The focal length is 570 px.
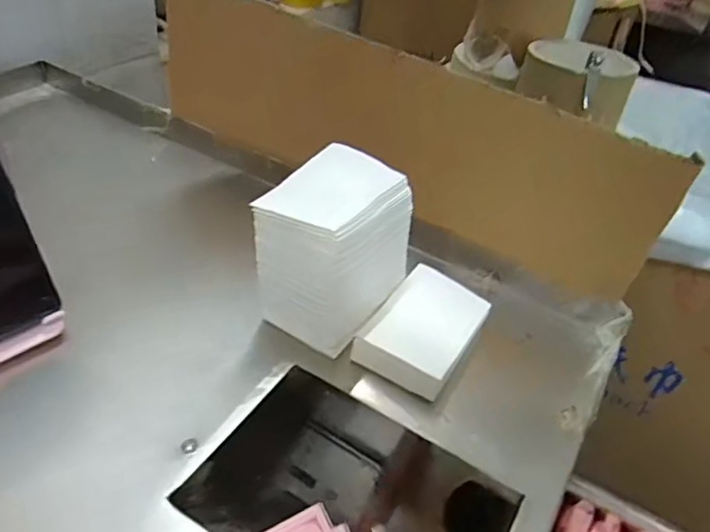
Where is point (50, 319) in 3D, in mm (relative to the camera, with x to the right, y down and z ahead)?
(-215, 38, 406)

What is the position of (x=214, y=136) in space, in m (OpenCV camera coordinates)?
(-0.145, -0.134, 0.594)

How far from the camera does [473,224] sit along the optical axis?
19.28 inches

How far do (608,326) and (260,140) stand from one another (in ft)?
1.195

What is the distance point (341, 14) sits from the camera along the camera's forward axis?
4.010 feet

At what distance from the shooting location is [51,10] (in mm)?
666

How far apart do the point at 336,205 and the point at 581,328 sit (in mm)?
236

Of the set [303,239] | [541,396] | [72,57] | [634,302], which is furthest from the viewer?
[72,57]

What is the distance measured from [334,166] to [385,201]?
0.050 meters

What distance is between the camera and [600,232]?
43.4cm

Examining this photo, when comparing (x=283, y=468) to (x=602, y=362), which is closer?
(x=602, y=362)

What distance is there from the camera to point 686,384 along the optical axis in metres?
0.577

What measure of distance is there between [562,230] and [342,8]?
943mm

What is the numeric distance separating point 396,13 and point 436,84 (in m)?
0.808

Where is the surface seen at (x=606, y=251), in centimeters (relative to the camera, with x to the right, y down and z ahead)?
(19.2, -1.1, 43.8)

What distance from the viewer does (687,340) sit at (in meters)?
0.554

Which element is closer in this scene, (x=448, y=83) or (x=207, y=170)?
(x=448, y=83)

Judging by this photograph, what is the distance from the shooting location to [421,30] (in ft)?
3.767

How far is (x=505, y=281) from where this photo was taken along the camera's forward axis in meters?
0.493

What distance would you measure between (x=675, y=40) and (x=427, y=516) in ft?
4.333

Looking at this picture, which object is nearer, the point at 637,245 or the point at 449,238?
the point at 637,245

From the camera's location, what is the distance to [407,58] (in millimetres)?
450

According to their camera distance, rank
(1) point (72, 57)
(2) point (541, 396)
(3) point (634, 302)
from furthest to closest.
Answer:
1. (1) point (72, 57)
2. (3) point (634, 302)
3. (2) point (541, 396)
